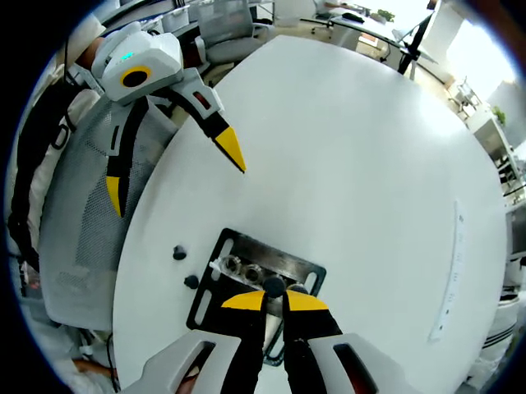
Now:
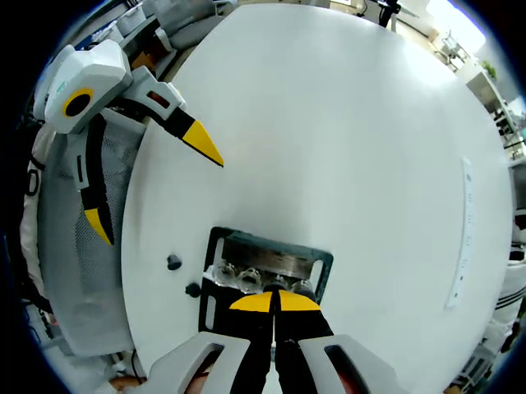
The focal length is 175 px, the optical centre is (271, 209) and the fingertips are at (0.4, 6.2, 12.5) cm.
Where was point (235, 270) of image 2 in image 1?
[240, 264]
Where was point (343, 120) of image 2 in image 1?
[352, 154]
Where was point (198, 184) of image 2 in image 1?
[217, 187]
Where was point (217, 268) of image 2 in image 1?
[223, 260]
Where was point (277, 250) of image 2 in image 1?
[281, 253]
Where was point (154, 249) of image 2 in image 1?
[161, 239]
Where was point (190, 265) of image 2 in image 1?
[193, 258]
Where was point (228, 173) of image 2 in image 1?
[247, 180]
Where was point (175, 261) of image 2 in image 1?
[181, 251]
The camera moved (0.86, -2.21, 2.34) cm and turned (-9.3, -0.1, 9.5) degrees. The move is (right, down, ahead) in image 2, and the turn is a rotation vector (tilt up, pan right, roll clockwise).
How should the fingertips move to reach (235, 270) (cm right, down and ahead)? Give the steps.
Same point in image 1: (240, 264)
Lens distortion: small
Corrected for the turn = (240, 264) rotated by (9.3, 0.1, -9.5) degrees = (248, 238)
Disparity in y = 238 − 270 = -32 px
Pixels from centre = 238 − 209 = 29 px
Depth = (focal length × move down − pixels from centre × move ahead) / disparity = (175 × (-2.21) − 29 × 2.34) / (-32) = (-386.75 − 67.86) / (-32) = -454.61 / (-32) = 14.2 cm
Right of the camera ≈ -3.1 cm
Down from the camera ≈ 5.3 cm
Offset = (right, down, depth) − fingertips = (-3.1, 5.3, 14.2) − (0.4, 6.2, 12.5) = (-3.5, -0.9, 1.7) cm
Between the fingers? no
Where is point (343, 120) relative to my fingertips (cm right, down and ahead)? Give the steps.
Same point in image 1: (352, 154)
Lens distortion: too large to triangulate
Estimated depth ≈ 19.1 cm
Right of the camera ≈ 9.4 cm
Down from the camera ≈ -11.6 cm
Offset = (right, down, depth) − fingertips = (9.4, -11.6, 19.1) − (0.4, 6.2, 12.5) = (9.0, -17.8, 6.6) cm
Between the fingers? no
